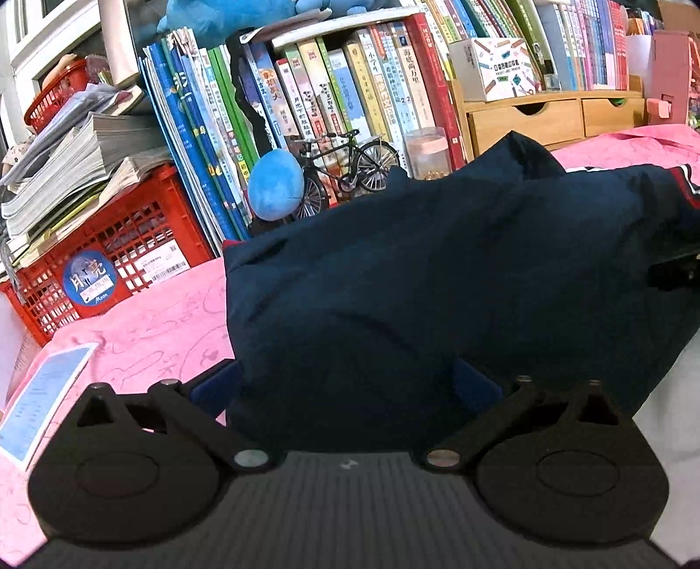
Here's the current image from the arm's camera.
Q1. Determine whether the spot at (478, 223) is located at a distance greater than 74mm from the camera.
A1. Yes.

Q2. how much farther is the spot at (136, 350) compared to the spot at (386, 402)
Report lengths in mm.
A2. Approximately 130mm.

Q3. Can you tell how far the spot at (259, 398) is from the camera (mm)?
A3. Estimated at 133mm.

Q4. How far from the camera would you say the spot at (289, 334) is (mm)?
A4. Somewhere near 146mm.

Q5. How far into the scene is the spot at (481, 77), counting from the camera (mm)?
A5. Close to 342mm.

